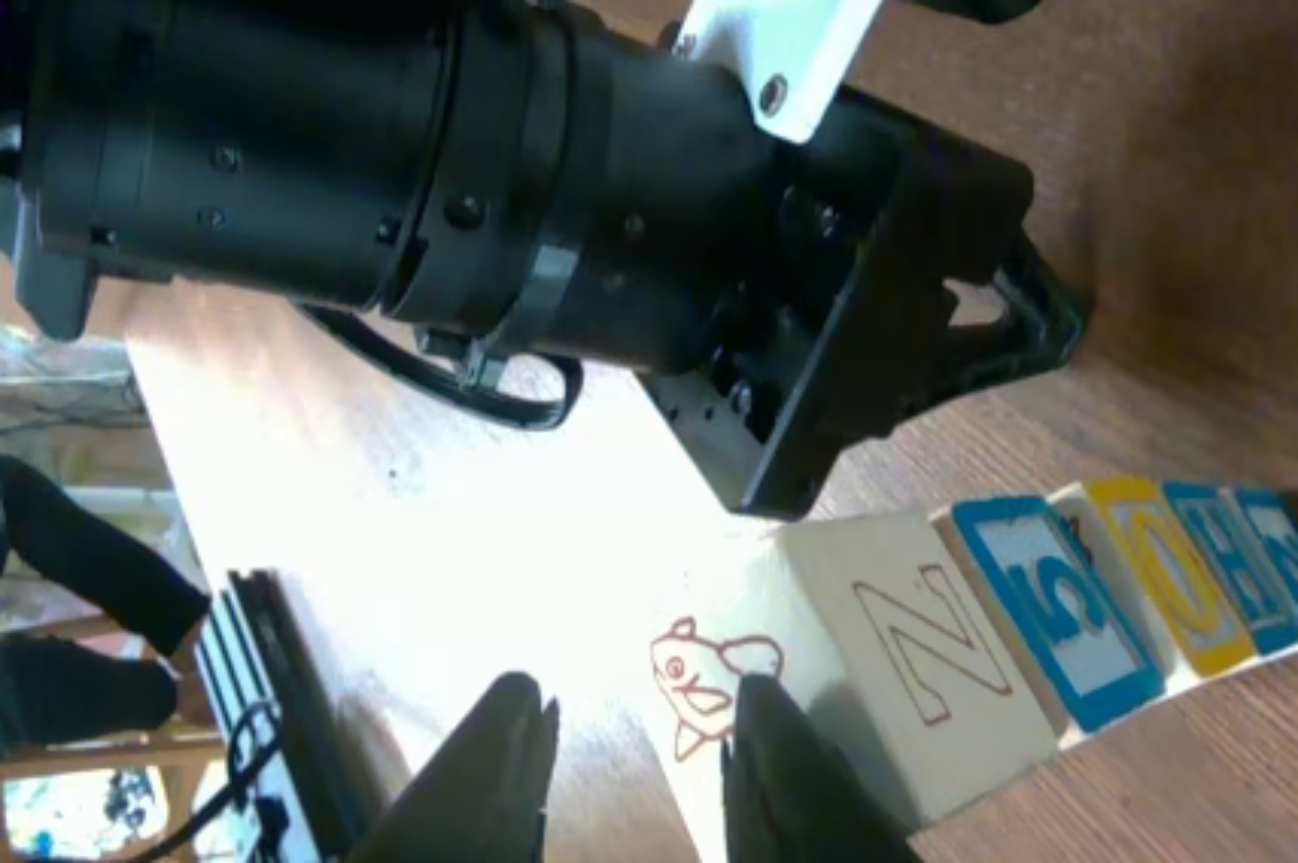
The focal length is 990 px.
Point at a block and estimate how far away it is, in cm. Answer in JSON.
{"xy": [1065, 633], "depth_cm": 11.7}
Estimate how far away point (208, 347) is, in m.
0.618
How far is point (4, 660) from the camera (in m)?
1.411
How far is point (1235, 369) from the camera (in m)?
0.204
